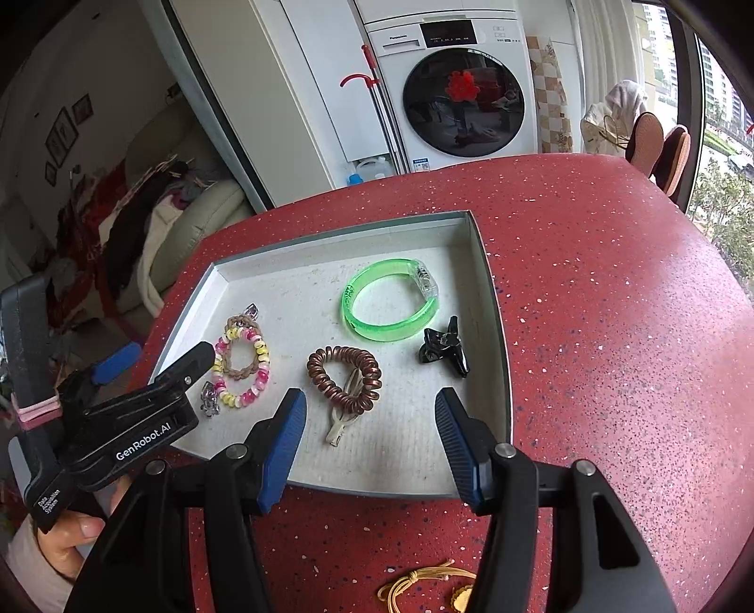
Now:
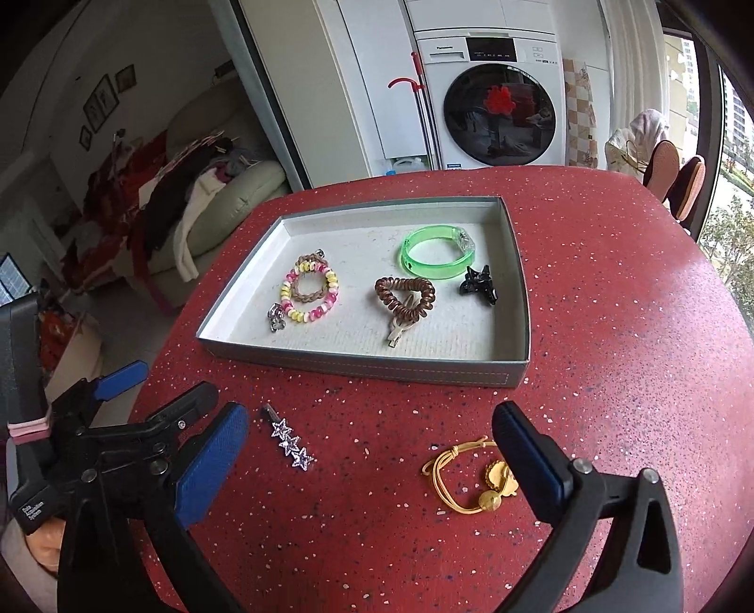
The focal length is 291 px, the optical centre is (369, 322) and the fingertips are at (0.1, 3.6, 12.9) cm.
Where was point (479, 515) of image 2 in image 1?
out of view
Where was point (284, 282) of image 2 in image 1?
[215, 354]
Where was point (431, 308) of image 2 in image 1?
[377, 396]
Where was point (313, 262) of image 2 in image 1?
[241, 328]
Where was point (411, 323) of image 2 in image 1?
[354, 417]
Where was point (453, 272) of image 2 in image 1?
[409, 330]
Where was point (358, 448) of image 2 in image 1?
[306, 565]
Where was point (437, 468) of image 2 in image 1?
[392, 596]
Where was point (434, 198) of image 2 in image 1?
[386, 220]
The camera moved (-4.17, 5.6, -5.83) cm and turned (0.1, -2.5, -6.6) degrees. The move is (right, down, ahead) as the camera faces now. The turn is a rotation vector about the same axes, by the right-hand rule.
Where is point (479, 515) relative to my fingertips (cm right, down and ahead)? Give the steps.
In image 1: out of view, so can't triangulate
Depth: about 13.8 cm
Right of the camera: about 6.6 cm
Down from the camera: about 11.6 cm
Offset = (right, down, depth) - fingertips = (6.6, 11.6, 13.8) - (0.1, 3.6, 12.9) = (6.5, 8.0, 0.9) cm
Between the fingers? no
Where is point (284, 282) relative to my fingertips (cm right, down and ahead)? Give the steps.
In image 1: (215, 354)
Lens distortion: too large to triangulate
Depth: about 29.9 cm
Right of the camera: about -9.0 cm
Down from the camera: about -4.3 cm
Offset = (right, down, depth) - fingertips = (-9.0, -4.3, 29.9) - (0.1, 3.6, 12.9) = (-9.1, -7.9, 17.0) cm
Between the fingers? no
